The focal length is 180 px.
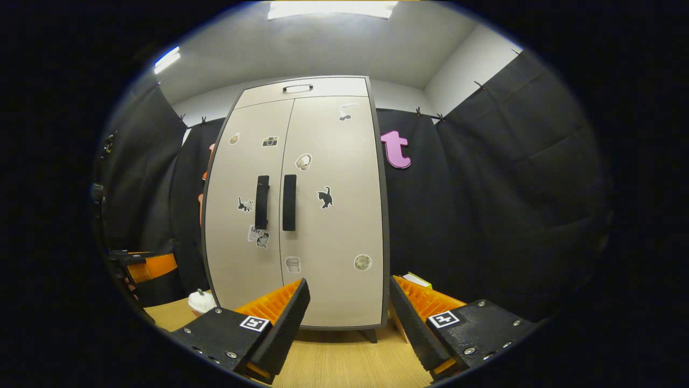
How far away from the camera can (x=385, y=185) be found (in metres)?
0.431

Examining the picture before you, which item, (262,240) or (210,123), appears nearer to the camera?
(262,240)

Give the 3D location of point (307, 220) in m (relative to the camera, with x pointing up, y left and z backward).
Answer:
(-0.063, 0.092, -0.409)

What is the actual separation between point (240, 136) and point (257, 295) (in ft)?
1.815

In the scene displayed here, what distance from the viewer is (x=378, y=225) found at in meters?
0.412

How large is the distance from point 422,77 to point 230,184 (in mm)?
2352

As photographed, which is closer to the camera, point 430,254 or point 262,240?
point 262,240

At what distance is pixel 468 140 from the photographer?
749 mm

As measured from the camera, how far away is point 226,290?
1.157 feet

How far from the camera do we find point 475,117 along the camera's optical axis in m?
0.654

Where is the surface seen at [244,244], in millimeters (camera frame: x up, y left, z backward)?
(-140, 271, -386)

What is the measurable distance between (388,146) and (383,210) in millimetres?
671

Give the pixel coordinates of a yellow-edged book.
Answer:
(416,281)

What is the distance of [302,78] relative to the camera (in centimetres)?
53.3

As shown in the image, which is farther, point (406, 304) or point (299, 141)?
point (299, 141)

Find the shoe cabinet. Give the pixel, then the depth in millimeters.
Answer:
(301,205), 416 millimeters

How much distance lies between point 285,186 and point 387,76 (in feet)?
7.085

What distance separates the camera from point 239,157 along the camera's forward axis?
0.436 meters

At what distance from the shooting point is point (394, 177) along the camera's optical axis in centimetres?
92.0
